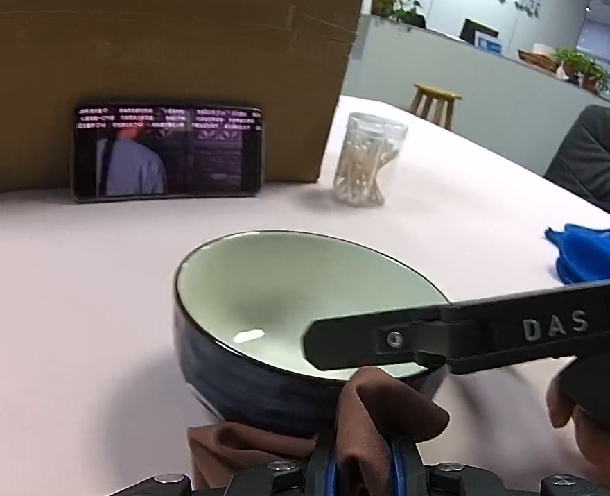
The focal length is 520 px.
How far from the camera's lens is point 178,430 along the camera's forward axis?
20.4 cm

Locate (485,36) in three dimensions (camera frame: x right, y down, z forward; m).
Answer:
(1.282, -1.618, 3.465)

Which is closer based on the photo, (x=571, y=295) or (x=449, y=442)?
(x=571, y=295)

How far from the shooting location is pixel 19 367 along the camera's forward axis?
0.216 m

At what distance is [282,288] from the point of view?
0.255 metres

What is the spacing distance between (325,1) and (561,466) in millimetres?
428

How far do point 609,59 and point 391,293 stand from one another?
6.766 meters

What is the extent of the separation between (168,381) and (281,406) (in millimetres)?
94

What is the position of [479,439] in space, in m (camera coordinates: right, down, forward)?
(0.084, 0.092, 0.227)

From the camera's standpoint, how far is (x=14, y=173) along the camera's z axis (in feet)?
1.289

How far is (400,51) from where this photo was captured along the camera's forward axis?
123.73 inches

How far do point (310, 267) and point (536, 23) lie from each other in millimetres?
6071

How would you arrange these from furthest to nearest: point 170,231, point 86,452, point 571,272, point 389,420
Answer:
point 571,272 → point 170,231 → point 86,452 → point 389,420

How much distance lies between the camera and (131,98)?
41.6 cm

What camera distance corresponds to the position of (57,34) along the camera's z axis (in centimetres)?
35.8

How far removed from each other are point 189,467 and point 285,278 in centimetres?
10.5

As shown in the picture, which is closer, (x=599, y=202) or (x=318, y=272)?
(x=318, y=272)

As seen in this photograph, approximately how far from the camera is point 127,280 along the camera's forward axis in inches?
12.08

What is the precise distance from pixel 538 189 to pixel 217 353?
77.7 cm

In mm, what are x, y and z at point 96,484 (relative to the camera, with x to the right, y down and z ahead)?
(-81, 85, 169)

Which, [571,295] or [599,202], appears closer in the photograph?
[571,295]

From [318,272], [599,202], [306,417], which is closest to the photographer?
[306,417]

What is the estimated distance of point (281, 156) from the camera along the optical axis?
0.513m
